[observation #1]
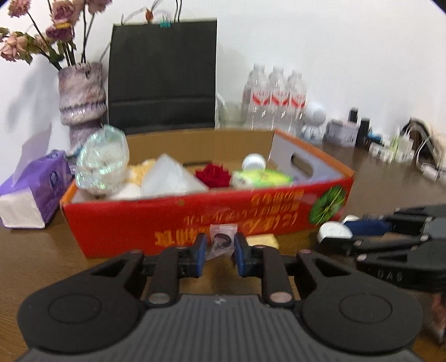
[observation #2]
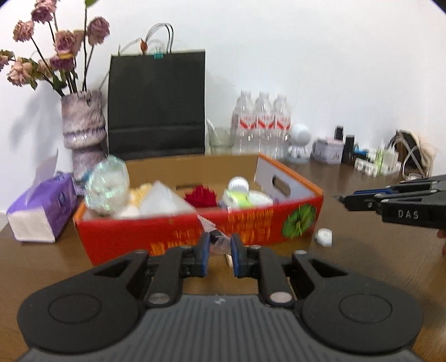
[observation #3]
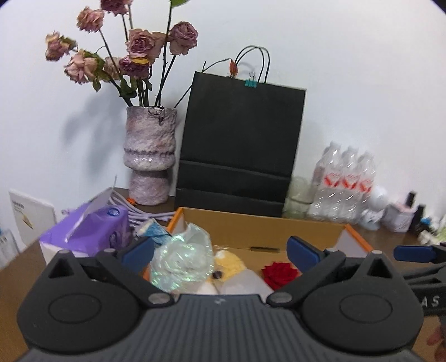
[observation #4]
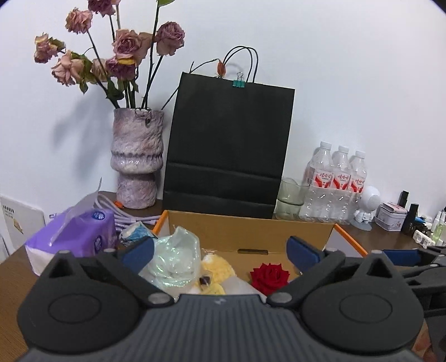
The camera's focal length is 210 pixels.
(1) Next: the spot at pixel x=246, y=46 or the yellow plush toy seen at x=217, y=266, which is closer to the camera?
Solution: the yellow plush toy seen at x=217, y=266
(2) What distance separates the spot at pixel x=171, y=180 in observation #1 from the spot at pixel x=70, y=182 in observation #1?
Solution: approx. 25.7 centimeters
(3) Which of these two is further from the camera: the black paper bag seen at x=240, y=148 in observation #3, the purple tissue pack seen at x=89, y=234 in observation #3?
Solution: the black paper bag
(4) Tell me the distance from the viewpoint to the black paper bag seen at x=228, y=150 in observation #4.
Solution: approx. 43.9 centimeters
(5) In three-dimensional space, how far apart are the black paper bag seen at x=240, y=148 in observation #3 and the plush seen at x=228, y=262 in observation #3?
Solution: approx. 26.1 centimeters
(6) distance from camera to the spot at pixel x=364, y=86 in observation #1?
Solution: approx. 63.1 centimeters
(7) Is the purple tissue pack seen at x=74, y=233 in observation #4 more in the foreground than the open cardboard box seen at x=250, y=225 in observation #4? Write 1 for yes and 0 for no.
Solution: 1
